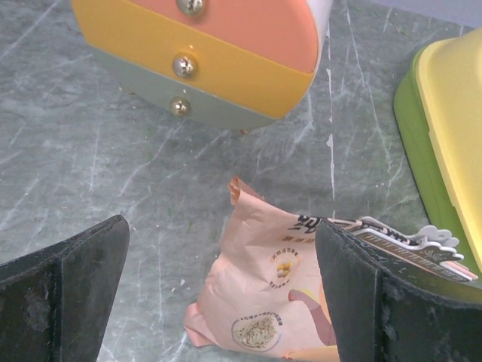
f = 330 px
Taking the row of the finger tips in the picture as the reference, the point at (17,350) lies below it.
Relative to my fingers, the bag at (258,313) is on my right.
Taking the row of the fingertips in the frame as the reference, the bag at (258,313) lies below it.
